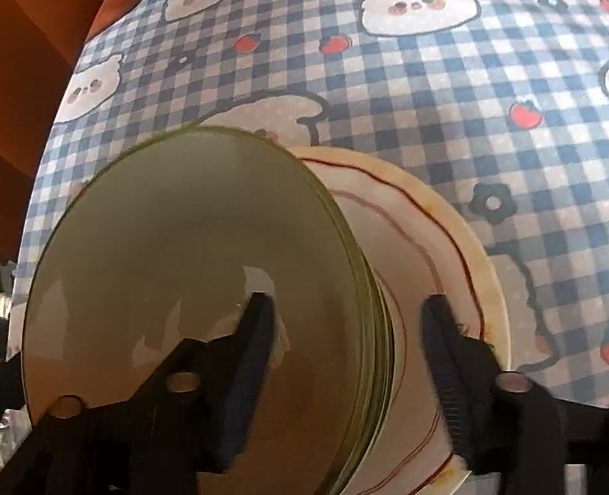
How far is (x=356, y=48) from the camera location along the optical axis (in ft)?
0.922

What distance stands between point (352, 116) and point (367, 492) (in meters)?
0.224

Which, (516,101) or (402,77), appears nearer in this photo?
(516,101)

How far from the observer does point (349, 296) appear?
8.7 centimetres

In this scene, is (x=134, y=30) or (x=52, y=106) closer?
(x=134, y=30)

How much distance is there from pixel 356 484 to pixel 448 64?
10.56 inches

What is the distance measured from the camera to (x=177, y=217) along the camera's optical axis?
13.3 centimetres

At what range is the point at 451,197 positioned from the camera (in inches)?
8.89

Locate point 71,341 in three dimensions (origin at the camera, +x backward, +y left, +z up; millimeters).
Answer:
(-129, 86, -36)

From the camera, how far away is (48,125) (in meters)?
0.572

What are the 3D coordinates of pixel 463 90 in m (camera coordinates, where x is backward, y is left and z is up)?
(-0.246, -0.108, 0.106)

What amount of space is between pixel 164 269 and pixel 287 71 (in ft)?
0.685

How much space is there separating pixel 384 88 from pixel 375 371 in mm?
229

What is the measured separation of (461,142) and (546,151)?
0.187ft

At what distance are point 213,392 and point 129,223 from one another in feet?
0.259

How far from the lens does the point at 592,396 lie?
169 millimetres

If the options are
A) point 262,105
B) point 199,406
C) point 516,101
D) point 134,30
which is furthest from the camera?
point 134,30

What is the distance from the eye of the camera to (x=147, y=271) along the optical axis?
14.1cm

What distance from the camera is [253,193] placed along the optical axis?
0.380 ft

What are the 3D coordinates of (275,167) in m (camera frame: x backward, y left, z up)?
(-0.105, 0.008, 0.021)

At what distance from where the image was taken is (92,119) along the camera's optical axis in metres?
0.336

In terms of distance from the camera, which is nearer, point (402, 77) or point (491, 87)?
point (491, 87)

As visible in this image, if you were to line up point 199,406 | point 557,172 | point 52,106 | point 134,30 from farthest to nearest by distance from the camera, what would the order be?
point 52,106 → point 134,30 → point 557,172 → point 199,406
